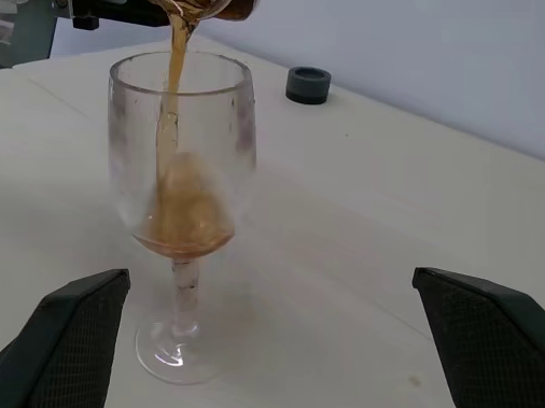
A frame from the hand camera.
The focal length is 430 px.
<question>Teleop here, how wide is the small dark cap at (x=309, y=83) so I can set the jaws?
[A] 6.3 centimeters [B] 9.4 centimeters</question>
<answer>A</answer>
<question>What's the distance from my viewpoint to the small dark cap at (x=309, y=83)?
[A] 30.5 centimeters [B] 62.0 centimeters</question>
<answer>B</answer>
